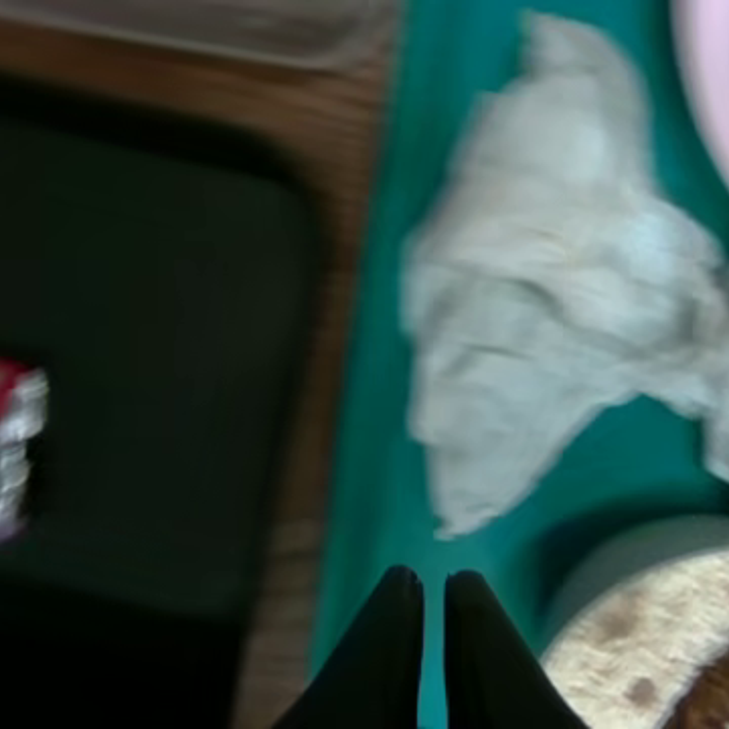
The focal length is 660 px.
**What is the Euclidean distance from the gripper fingertips to the black tray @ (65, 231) (cm)? Digits only.**
17

